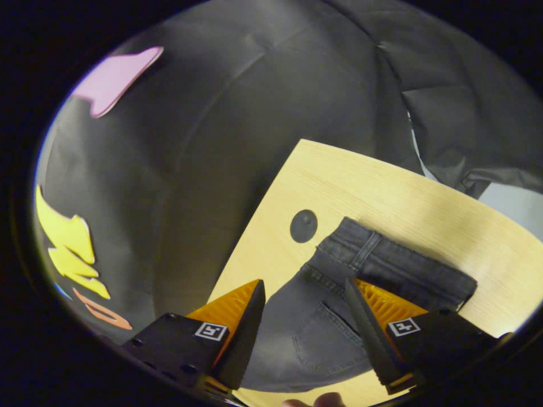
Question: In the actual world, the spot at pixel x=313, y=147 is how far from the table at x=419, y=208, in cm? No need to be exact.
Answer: 24cm

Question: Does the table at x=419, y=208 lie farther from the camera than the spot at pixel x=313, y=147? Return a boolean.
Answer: false

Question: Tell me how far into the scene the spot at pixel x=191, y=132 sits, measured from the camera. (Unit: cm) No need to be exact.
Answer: 27cm

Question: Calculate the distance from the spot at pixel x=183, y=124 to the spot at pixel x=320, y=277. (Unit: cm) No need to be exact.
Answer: 33cm

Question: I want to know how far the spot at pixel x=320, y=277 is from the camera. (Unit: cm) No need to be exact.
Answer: 18cm

